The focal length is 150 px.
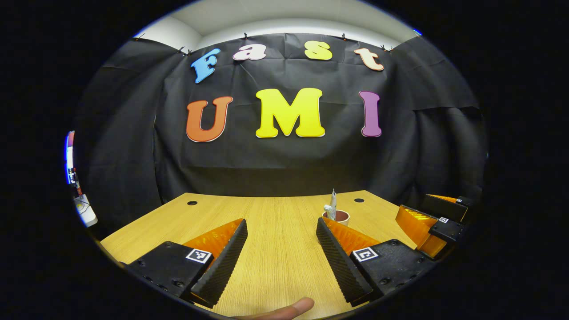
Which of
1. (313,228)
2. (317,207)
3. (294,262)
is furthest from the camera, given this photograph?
(317,207)

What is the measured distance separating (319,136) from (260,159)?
1.099ft

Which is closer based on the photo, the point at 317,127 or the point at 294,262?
the point at 294,262

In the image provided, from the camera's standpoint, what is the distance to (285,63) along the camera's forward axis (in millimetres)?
653

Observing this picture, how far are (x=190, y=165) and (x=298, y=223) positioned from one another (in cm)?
65.9

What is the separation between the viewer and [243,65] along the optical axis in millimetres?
633

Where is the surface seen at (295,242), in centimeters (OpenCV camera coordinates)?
(3.5, 25.8, 35.1)

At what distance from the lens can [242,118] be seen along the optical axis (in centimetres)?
67.9

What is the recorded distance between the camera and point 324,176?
748mm

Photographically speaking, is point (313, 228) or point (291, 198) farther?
point (291, 198)

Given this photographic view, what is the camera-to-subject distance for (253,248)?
12.38 inches

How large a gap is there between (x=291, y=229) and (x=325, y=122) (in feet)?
1.988

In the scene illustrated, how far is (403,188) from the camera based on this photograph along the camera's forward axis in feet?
2.383

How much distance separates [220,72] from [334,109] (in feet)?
2.383

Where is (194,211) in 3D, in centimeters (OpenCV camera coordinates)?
(-37.1, 23.2, 48.2)

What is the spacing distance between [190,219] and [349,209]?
2.142 feet

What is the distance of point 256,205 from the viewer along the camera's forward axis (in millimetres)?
620

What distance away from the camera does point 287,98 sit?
2.231 feet

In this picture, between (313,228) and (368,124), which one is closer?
(313,228)

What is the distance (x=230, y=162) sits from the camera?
2.292ft

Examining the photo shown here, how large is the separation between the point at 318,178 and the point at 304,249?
0.485 meters

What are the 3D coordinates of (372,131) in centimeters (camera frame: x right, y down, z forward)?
(53.0, -21.5, 70.6)

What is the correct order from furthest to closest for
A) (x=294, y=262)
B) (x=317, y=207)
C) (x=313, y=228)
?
(x=317, y=207) > (x=313, y=228) > (x=294, y=262)
